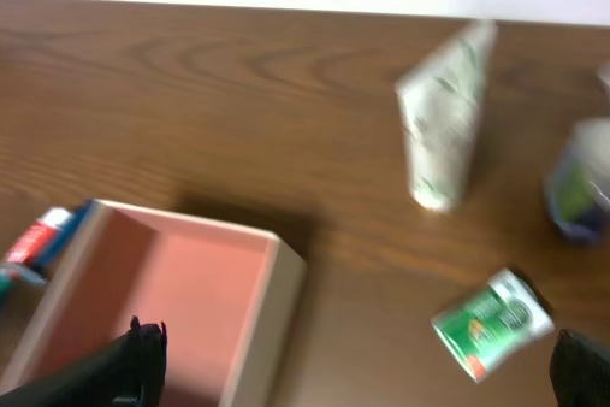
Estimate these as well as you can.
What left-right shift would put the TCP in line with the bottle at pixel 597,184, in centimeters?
Right by 18.3cm
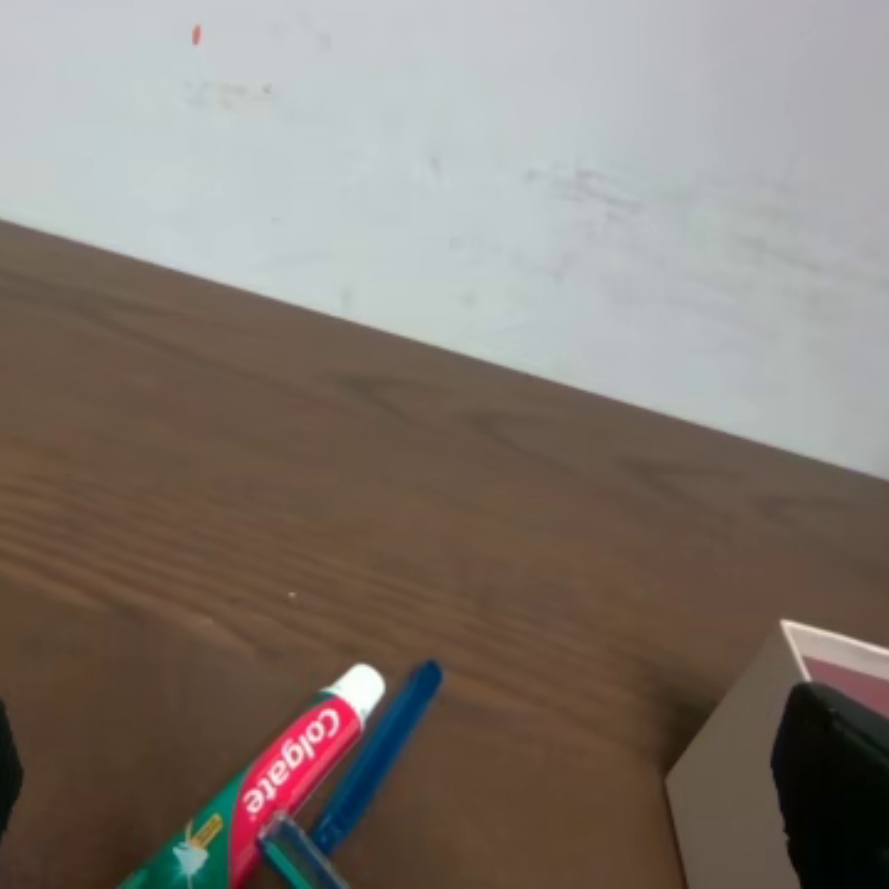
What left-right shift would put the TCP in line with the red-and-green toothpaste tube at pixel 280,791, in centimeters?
Left by 3.0cm
